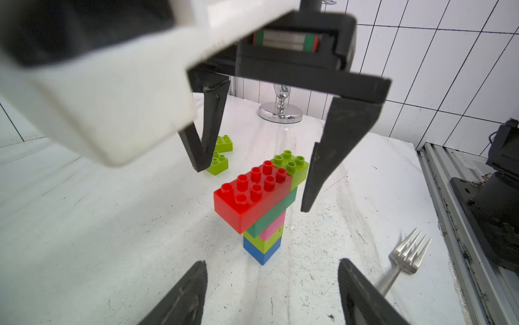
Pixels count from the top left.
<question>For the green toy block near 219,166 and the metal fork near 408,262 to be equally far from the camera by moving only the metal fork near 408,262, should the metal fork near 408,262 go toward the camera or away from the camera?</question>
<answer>Away from the camera</answer>
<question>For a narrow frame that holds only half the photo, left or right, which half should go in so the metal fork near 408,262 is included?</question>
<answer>Right</answer>
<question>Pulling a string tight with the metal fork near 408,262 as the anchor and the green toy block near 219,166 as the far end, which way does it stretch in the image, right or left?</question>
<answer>Left</answer>
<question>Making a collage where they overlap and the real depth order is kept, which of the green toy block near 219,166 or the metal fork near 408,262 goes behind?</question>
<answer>The green toy block</answer>
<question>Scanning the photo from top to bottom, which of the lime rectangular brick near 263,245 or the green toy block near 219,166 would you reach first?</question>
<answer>The green toy block</answer>
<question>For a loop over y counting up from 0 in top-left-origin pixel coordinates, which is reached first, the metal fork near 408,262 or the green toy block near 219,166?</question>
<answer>The green toy block</answer>
